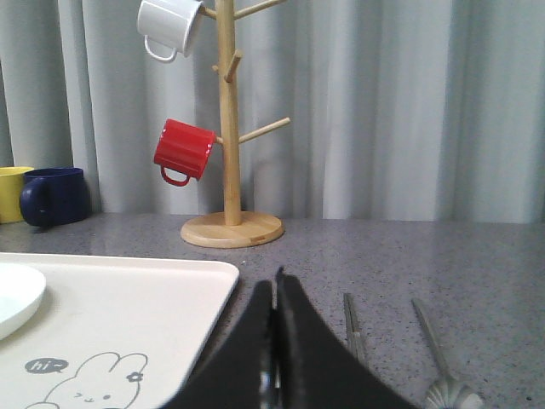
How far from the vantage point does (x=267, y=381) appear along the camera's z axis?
70mm

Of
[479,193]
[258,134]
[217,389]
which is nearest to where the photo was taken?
[217,389]

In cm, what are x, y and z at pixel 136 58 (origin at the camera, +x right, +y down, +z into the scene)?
(-21.8, -22.3, 69.1)

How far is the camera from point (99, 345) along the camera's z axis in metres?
0.335

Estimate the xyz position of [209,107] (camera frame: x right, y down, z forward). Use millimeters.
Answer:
(-96, -139, 673)

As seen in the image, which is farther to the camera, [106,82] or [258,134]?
[106,82]

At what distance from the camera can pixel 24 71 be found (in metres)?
0.711

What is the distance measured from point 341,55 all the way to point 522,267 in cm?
36.5

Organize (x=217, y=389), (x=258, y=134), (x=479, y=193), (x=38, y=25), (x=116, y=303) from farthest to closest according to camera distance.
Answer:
1. (x=38, y=25)
2. (x=479, y=193)
3. (x=258, y=134)
4. (x=116, y=303)
5. (x=217, y=389)

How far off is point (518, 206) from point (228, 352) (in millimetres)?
680

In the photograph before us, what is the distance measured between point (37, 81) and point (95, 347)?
1.845ft

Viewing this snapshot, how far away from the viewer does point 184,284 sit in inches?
17.41

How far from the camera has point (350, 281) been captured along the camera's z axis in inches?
17.65

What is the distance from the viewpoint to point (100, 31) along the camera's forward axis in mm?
667

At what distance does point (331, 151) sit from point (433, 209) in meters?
0.182

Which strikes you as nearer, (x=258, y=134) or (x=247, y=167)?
(x=258, y=134)

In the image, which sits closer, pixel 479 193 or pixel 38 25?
pixel 479 193

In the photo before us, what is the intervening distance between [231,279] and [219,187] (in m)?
0.286

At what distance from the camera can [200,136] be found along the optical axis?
1.799ft

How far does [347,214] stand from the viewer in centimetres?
67.3

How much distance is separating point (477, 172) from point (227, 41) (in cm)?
41.9

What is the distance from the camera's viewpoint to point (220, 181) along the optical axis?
0.705m

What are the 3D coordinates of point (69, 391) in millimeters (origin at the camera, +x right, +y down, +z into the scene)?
(-134, 131, 283)
